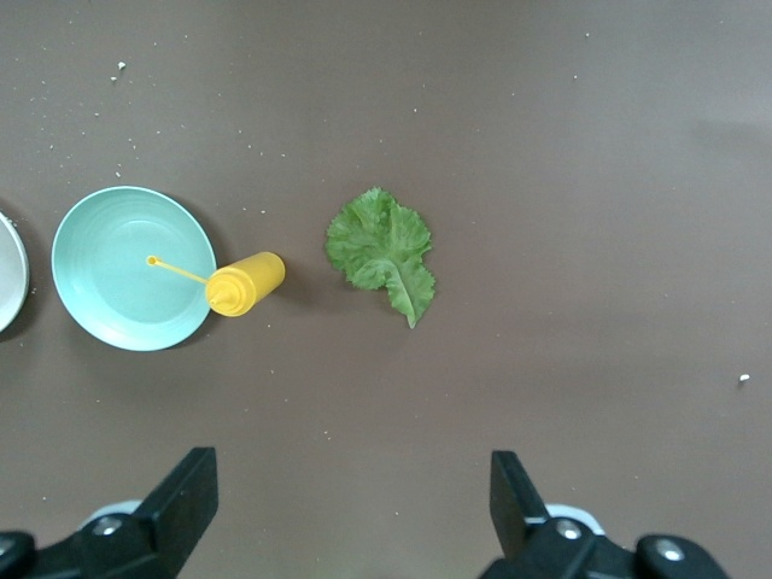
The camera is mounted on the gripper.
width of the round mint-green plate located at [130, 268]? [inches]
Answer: 6.1 in
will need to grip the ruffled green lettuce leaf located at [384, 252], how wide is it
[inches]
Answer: 5.7 in
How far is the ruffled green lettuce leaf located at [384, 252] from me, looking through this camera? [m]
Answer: 0.559 m
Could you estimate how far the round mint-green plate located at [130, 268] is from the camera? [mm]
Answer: 572 mm
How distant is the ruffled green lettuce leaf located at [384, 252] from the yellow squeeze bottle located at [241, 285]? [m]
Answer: 0.188 m
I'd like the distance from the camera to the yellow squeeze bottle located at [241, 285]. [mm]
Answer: 429 mm
